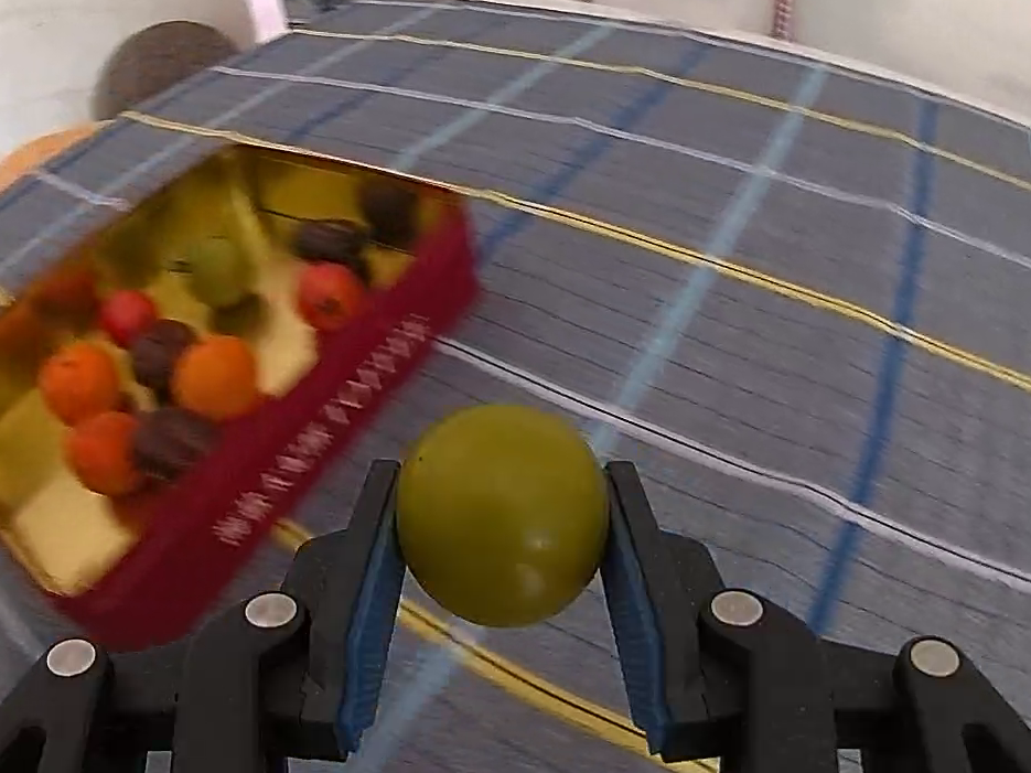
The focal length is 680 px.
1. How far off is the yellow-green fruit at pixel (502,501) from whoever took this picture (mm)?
Roughly 95 millimeters.
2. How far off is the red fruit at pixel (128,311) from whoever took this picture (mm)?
Roughly 294 millimeters.
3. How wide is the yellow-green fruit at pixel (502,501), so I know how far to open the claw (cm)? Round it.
Just about 3 centimeters.
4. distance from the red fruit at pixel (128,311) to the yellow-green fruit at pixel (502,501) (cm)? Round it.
Straight line: 27 centimeters.
